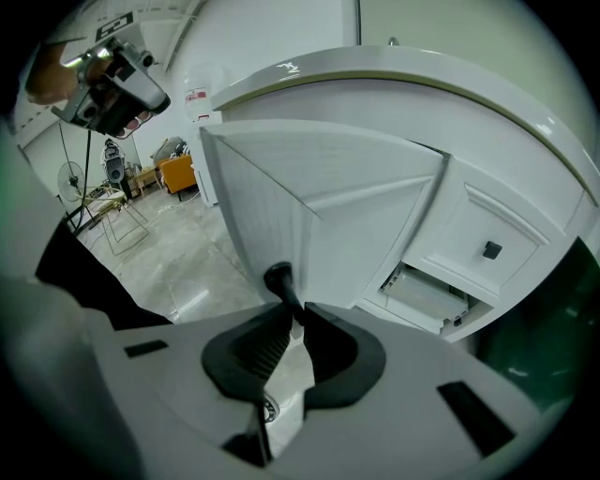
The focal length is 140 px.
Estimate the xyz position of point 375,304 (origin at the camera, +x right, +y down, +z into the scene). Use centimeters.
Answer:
(24.8, 22.7, 40.7)

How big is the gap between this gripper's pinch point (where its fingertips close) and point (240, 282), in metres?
0.71

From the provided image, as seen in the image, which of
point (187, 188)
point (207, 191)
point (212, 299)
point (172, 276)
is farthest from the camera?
point (187, 188)

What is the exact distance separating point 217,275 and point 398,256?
85.6 cm

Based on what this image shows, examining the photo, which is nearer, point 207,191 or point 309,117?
point 309,117

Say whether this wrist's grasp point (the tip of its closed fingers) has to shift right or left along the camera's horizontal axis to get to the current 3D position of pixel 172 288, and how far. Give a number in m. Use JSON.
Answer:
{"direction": "left", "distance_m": 0.743}

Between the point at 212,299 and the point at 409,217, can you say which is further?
the point at 212,299

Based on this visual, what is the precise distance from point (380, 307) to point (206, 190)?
165.7 cm

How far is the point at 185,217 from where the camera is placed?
1228 mm

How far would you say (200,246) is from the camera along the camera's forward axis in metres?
0.91

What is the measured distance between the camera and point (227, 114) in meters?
0.36

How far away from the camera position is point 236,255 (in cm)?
85.7

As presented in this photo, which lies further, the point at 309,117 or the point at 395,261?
the point at 395,261

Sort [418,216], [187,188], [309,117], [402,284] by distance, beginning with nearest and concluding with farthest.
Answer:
[418,216] < [309,117] < [402,284] < [187,188]

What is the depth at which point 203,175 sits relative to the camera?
118.5 centimetres

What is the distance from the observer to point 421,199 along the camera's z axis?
192 mm

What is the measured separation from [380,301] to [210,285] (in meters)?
0.81

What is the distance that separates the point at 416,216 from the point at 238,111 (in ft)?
1.74

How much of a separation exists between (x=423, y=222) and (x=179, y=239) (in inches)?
56.18

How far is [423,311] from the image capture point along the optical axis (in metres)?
0.32

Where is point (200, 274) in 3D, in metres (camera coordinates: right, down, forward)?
(-0.595, 0.233, 0.729)

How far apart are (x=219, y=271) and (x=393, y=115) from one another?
0.94 m

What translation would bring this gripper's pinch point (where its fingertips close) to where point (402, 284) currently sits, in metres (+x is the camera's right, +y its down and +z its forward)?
(0.284, 0.080, 0.216)

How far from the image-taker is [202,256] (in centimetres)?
83.6

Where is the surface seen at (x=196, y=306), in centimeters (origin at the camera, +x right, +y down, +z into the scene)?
(-52.6, 36.1, 58.3)

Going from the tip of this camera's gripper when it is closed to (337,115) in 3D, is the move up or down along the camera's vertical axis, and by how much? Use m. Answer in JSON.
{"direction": "up", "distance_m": 0.266}

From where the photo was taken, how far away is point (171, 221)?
117.3cm
